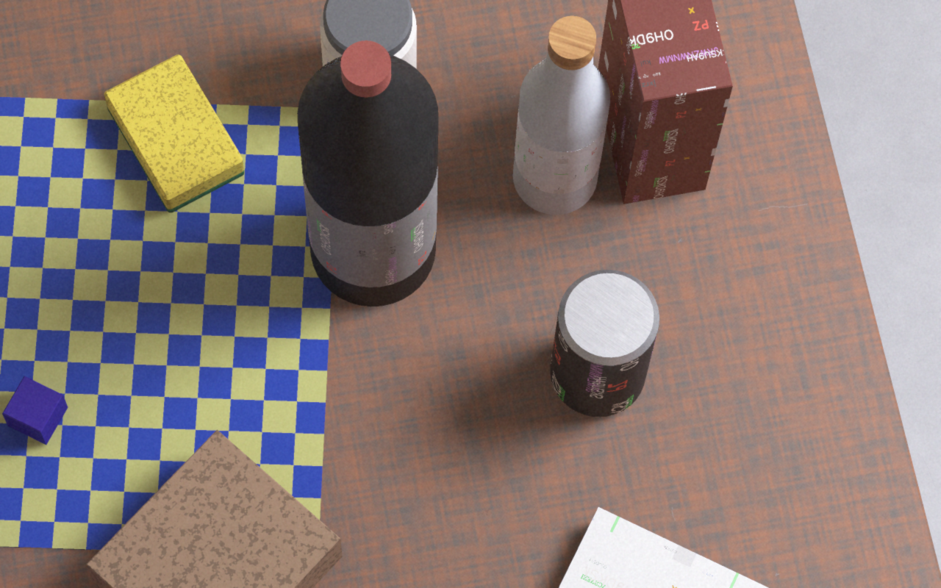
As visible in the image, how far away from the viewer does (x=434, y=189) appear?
1.82m

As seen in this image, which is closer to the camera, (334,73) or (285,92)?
(334,73)

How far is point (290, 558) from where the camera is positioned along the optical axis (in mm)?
1830

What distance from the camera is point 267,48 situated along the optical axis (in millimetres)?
2009

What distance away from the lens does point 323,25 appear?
75.00 inches

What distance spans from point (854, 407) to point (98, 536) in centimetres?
52.3

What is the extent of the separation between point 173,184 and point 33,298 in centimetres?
12.5

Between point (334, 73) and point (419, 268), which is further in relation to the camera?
point (419, 268)

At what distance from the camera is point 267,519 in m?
1.84

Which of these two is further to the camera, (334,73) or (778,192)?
(778,192)

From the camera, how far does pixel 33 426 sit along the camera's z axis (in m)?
1.88

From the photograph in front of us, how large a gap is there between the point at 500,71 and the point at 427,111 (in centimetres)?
28.8

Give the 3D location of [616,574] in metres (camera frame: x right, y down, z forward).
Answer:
(0.097, 0.186, 1.859)

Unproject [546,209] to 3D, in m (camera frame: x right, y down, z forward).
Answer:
(0.053, -0.059, 1.963)

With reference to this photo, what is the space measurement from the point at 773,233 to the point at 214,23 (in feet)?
1.41

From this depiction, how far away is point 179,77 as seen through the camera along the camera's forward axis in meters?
1.97

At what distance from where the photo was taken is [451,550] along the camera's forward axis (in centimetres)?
188.7

